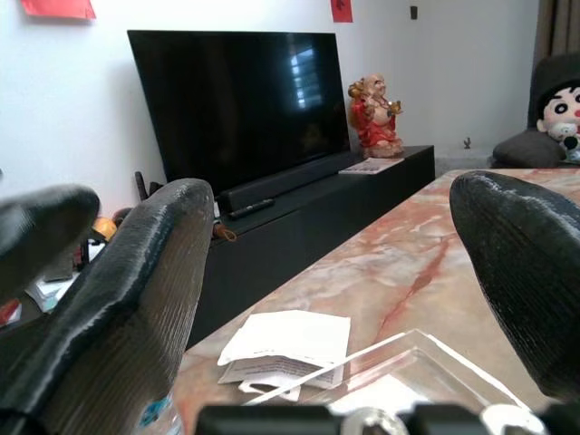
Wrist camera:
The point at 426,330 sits 32.1cm from the camera.
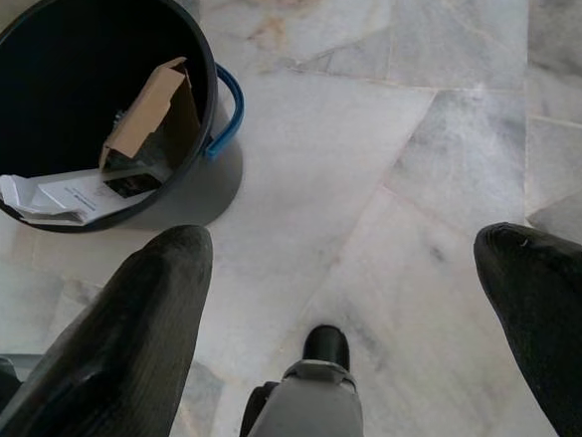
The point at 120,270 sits 7.1cm from the camera.
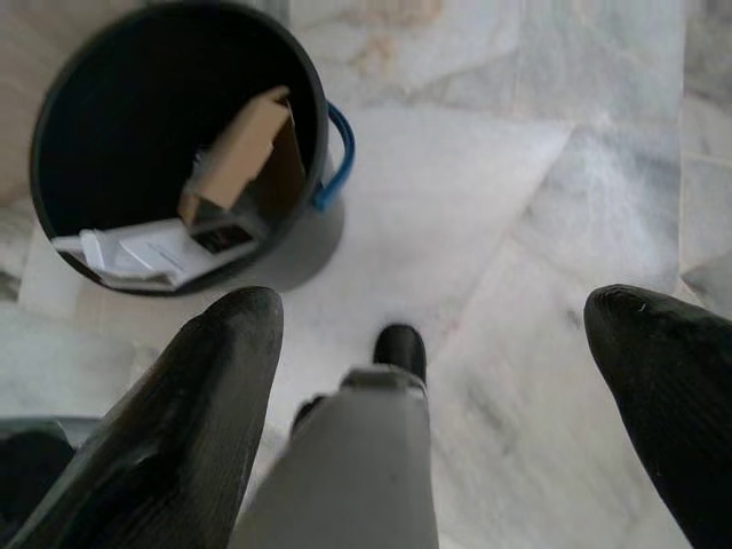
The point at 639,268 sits 61.3cm from the camera.
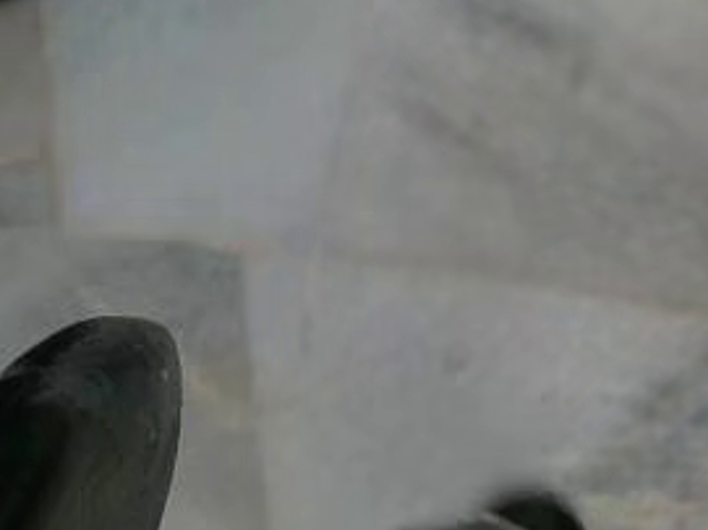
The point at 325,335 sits 67.4cm from the camera.
